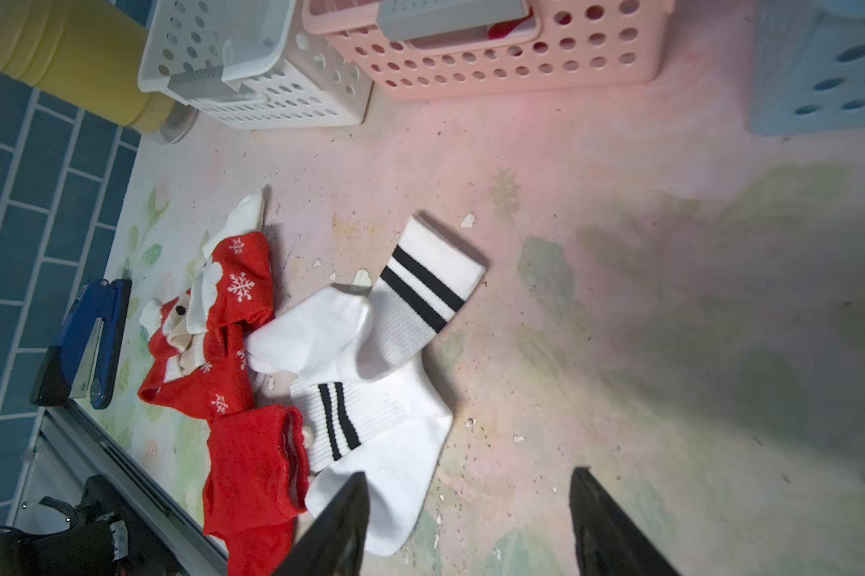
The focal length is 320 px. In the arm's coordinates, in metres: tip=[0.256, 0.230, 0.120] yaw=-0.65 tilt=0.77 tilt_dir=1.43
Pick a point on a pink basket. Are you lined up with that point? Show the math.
Pink basket: at (587, 42)
Spot straight below the gripper: (542, 423)
Gap right in the image ~ 0.040 m
Gap up in the image ~ 0.186 m
Image right, in the arm's axes = (cos(yaw), sin(yaw)) = (cos(-0.65), sin(-0.65)) = (0.796, -0.605)
Image up, in the arm's axes = (-sin(yaw), cos(yaw)) = (0.605, 0.796)
Move = gap right * image right + gap up * image up = 0.040 * (0.796, -0.605) + 0.186 * (0.605, 0.796) = (0.144, 0.124) m
Goal = tip + move = (0.256, 0.230) + (0.144, 0.124) = (0.400, 0.354) m
Distance to move = sqrt(0.144**2 + 0.124**2) = 0.190 m
Lined up (within 0.02 m)? 0.190 >= 0.02, so no
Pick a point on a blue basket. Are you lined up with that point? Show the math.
Blue basket: at (837, 50)
Spot straight below the gripper: (542, 423)
Gap right in the image ~ 0.119 m
Gap up in the image ~ 0.132 m
Image right, in the arm's axes = (cos(yaw), sin(yaw)) = (cos(-0.65), sin(-0.65)) = (0.796, -0.605)
Image up, in the arm's axes = (-sin(yaw), cos(yaw)) = (0.605, 0.796)
Move = gap right * image right + gap up * image up = 0.119 * (0.796, -0.605) + 0.132 * (0.605, 0.796) = (0.175, 0.033) m
Goal = tip + move = (0.256, 0.230) + (0.175, 0.033) = (0.431, 0.263) m
Distance to move = sqrt(0.175**2 + 0.033**2) = 0.178 m
Lined up (within 0.02 m)? 0.178 >= 0.02, so no
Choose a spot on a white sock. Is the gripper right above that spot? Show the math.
White sock: at (391, 418)
Spot straight below the gripper: (542, 423)
Gap right in the image ~ -0.106 m
Gap up in the image ~ -0.004 m
Image right, in the arm's axes = (cos(yaw), sin(yaw)) = (cos(-0.65), sin(-0.65)) = (0.796, -0.605)
Image up, in the arm's axes = (-sin(yaw), cos(yaw)) = (0.605, 0.796)
Move = gap right * image right + gap up * image up = -0.106 * (0.796, -0.605) + (-0.004) * (0.605, 0.796) = (-0.087, 0.061) m
Goal = tip + move = (0.256, 0.230) + (-0.087, 0.061) = (0.169, 0.291) m
Distance to move = sqrt((-0.087)**2 + 0.061**2) = 0.106 m
Lined up (within 0.02 m)? 0.106 >= 0.02, so no
